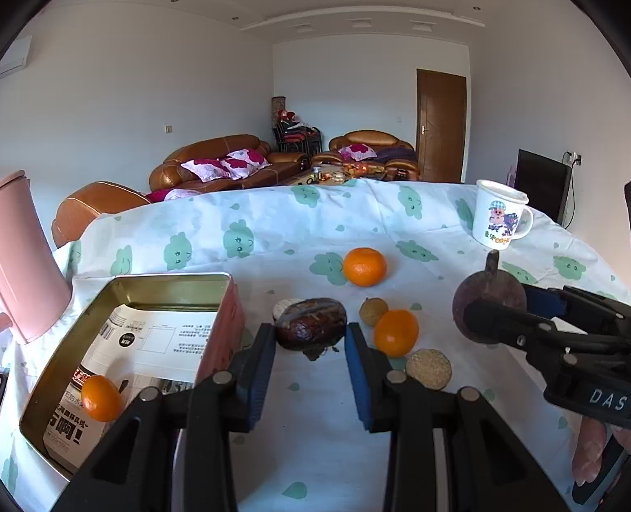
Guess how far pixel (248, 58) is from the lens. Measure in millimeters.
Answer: roughly 2987 millimeters
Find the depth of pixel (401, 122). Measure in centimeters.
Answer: roughly 355.7 centimeters
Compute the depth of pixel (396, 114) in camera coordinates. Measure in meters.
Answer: roughly 3.515 meters
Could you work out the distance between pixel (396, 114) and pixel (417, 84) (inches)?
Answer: roughly 27.5 inches
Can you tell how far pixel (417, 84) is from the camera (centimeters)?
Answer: roughly 314.7 centimeters
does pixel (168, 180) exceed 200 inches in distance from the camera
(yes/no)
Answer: no
